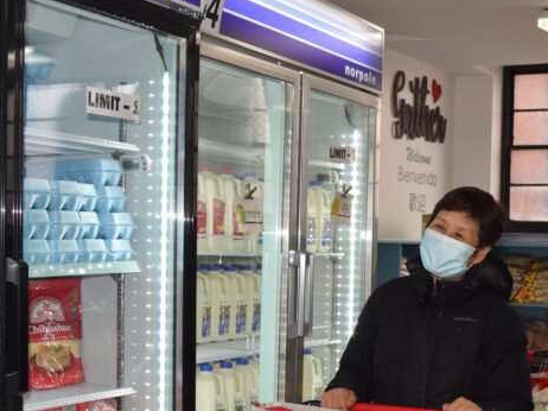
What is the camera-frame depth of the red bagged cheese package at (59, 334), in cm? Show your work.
Opposite edges: (52, 278), (56, 388)
Real size parallel to the image plane ~ 38.1 cm
Apparent size = sqrt((56 - 52)**2 + (388 - 278)**2) = 110 px
Focal length ~ 1000 px
Distance = focal length * real size / apparent size = 1000 * 38.1 / 110 = 346.4 cm
